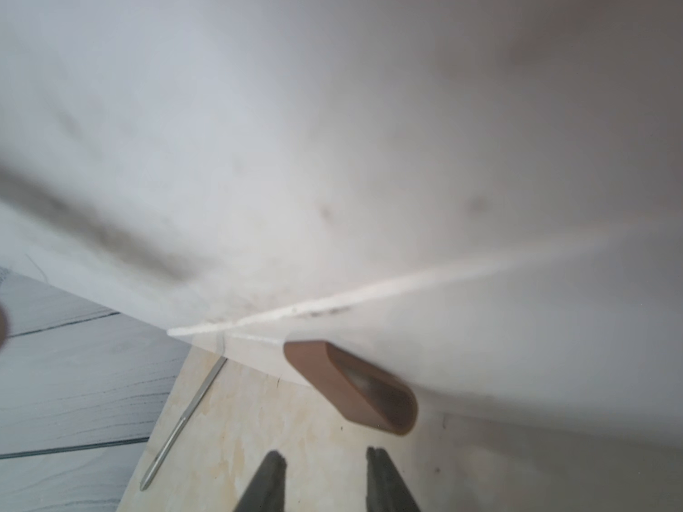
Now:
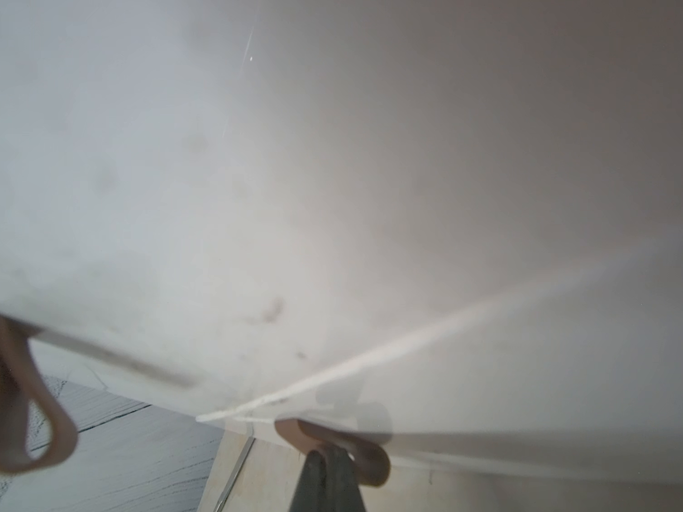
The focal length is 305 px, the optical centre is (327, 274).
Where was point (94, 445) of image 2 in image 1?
[41, 350]
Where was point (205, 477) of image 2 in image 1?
[165, 393]
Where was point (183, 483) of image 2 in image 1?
[141, 396]
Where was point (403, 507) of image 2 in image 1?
[407, 447]
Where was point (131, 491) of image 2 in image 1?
[84, 399]
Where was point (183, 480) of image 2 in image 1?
[142, 393]
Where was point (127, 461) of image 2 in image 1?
[80, 369]
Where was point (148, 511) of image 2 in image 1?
[102, 420]
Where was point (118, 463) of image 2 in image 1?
[70, 371]
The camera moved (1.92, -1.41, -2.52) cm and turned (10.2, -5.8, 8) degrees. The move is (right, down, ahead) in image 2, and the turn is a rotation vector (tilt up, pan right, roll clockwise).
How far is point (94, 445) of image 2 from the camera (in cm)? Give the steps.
Match in image 1: (41, 350)
Lens distortion: small, but non-square pixels can throw off triangulation
Depth by eye ≈ 41.9 cm
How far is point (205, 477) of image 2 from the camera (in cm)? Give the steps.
Match in image 1: (165, 393)
Lens distortion: small, but non-square pixels can throw off triangulation
Depth by eye ≈ 43.9 cm
